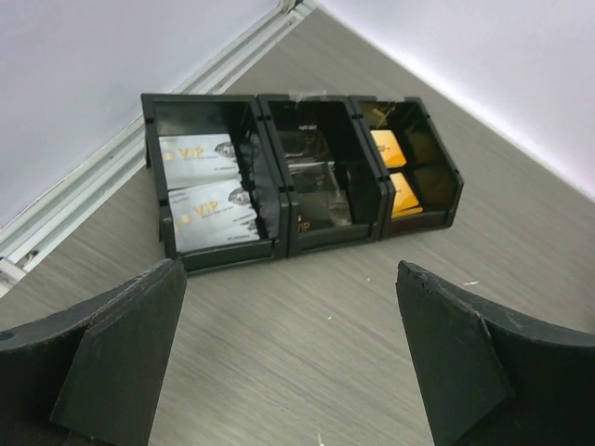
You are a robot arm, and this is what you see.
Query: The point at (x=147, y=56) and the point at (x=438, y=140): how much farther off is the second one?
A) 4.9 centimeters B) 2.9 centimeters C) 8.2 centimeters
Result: C)
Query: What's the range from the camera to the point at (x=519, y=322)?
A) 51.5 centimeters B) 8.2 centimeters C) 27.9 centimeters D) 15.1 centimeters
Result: B)
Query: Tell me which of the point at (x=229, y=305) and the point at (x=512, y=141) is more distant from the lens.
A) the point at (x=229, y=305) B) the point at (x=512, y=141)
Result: B)
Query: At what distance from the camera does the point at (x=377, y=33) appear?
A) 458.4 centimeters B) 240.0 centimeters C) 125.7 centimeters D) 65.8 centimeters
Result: D)
